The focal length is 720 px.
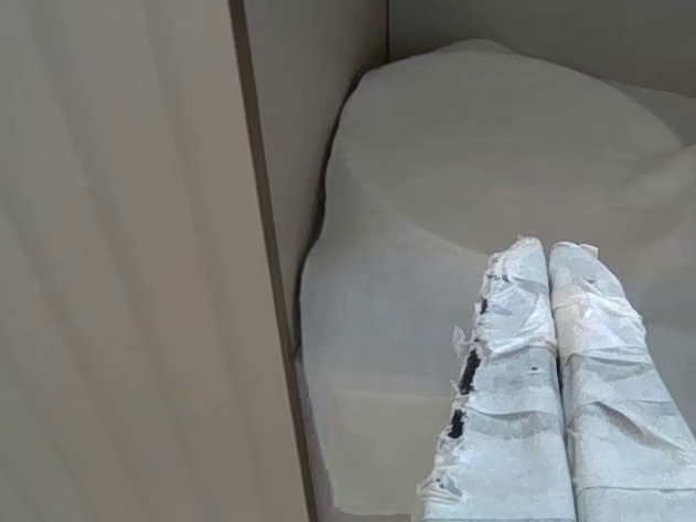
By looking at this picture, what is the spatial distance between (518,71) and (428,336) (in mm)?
259

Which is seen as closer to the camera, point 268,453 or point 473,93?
point 268,453

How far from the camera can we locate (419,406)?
422 mm

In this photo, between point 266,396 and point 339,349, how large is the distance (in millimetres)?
50

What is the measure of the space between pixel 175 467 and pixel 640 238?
329mm

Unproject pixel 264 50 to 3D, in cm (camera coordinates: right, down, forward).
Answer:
(-3.3, -8.9, 32.4)

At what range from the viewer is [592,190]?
45.9 cm

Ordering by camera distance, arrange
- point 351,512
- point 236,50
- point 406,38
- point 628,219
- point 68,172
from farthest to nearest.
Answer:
1. point 406,38
2. point 351,512
3. point 628,219
4. point 68,172
5. point 236,50

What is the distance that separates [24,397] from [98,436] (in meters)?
0.047

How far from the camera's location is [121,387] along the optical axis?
0.440 meters

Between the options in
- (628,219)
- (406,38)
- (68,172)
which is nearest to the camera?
(68,172)

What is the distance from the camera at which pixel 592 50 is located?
0.615m

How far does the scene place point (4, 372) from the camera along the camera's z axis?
0.449m

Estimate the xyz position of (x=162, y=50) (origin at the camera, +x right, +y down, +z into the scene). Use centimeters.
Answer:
(-6.8, -8.0, 29.8)

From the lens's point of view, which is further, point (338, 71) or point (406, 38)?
point (406, 38)

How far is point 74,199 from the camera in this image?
14.00 inches

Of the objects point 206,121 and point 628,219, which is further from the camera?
point 628,219

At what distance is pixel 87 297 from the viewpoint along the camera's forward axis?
0.395 meters

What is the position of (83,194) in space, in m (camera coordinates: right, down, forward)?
(-0.115, -0.029, 0.353)

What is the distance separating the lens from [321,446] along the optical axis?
0.461 meters

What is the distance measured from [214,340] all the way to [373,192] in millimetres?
121

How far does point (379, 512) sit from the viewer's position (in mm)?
498

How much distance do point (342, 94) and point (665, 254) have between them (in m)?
0.235
